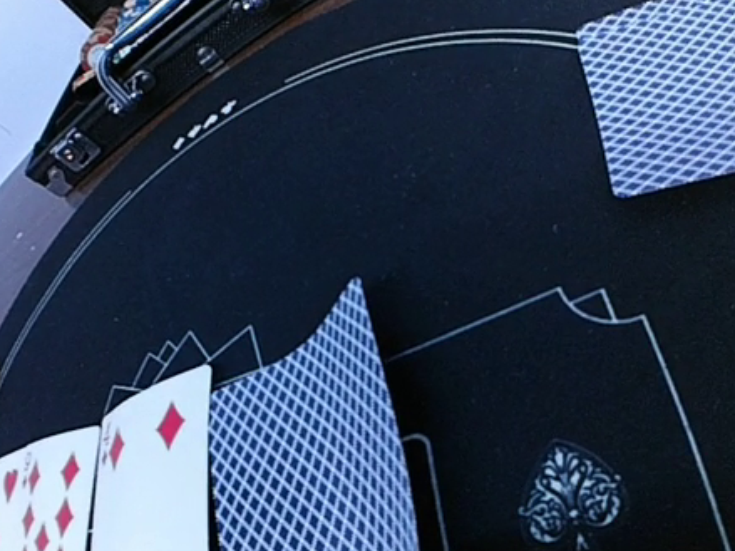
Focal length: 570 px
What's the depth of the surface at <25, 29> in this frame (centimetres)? 44.6 centimetres, roughly.
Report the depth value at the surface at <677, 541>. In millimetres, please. Approximately 77 millimetres.
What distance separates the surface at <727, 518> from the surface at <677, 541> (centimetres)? Straight line: 0.9 centimetres.
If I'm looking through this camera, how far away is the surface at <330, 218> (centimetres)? Maybe 16.7 centimetres.
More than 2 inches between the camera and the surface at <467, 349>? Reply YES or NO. YES
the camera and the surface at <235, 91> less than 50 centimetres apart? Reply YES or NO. YES
